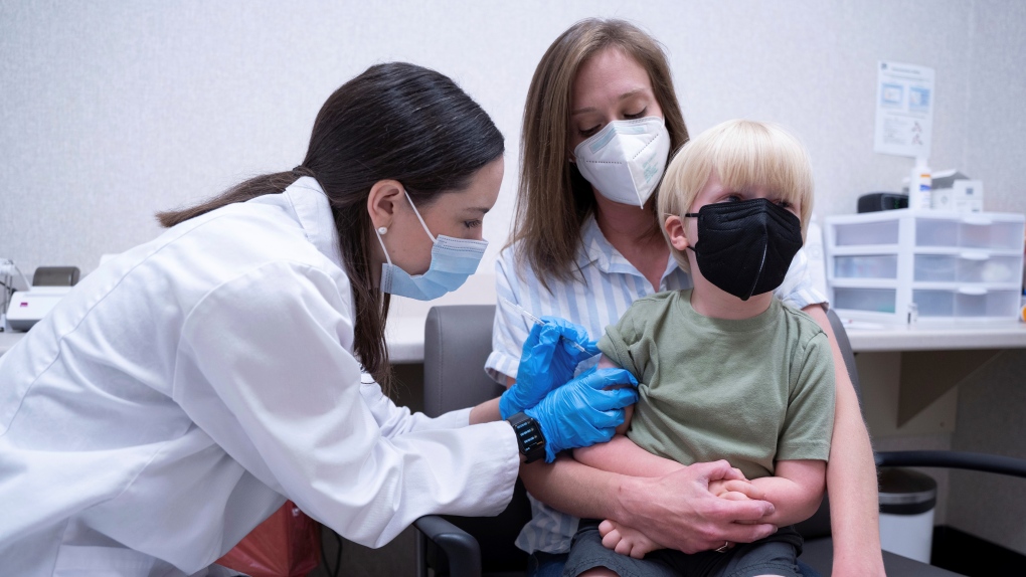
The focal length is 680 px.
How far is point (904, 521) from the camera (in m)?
2.195
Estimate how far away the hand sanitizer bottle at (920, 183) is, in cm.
251.4
